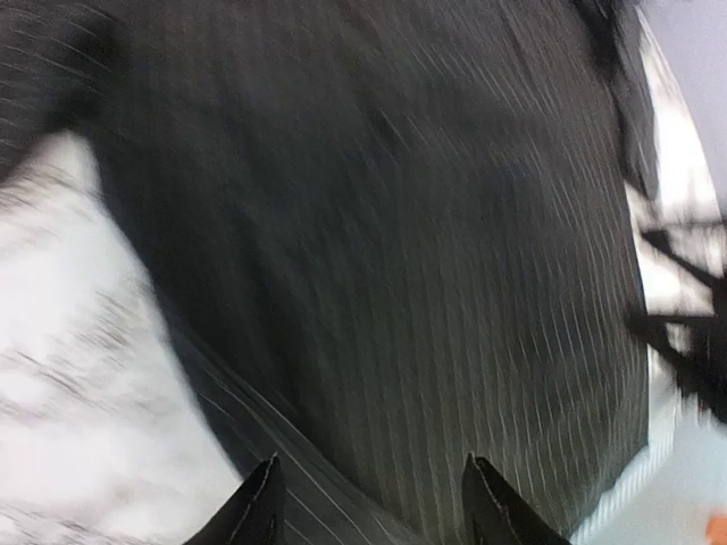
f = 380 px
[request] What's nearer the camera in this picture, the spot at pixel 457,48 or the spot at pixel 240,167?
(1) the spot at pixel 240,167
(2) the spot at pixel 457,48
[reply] (1)
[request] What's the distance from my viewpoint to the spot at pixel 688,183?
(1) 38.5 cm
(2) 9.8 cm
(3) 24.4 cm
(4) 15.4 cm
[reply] (1)
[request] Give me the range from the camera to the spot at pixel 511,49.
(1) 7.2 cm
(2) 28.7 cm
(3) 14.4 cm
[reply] (2)
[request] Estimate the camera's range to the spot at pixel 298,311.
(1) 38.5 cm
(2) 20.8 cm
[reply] (2)
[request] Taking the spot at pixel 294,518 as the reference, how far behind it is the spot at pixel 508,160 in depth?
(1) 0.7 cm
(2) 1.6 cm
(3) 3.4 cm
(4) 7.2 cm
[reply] (4)
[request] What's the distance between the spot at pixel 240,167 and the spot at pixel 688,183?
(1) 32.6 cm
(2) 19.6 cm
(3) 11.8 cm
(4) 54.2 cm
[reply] (4)
